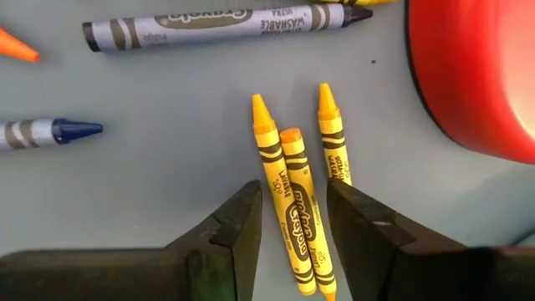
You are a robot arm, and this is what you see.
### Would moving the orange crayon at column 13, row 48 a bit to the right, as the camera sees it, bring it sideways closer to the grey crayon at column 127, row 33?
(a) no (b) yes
b

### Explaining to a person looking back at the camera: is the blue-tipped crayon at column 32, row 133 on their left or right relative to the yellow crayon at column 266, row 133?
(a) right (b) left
a

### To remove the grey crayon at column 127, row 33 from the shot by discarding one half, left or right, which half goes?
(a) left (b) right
a

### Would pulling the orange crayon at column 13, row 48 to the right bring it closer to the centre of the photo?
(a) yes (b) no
a

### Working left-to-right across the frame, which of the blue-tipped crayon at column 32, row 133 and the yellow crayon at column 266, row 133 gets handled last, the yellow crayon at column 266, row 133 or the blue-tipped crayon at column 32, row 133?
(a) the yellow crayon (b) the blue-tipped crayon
a

